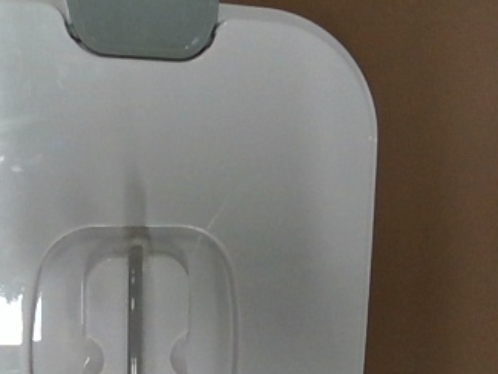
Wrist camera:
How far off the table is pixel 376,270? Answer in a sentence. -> Its height is 0.0 cm.
